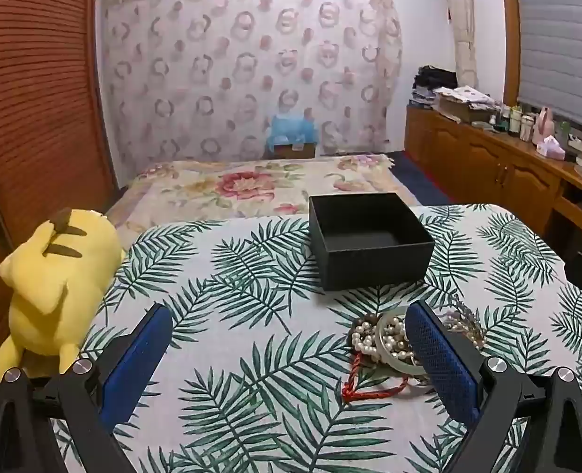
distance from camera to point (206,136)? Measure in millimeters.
Roughly 2012 mm.
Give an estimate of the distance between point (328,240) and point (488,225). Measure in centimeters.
Just about 29.6 cm.
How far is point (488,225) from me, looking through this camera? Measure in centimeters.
Point (488,225) sits about 41.8 cm away.
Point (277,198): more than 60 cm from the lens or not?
yes
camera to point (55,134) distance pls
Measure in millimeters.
Maybe 708 mm.
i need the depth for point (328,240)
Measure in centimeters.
It's about 39.2 cm away.
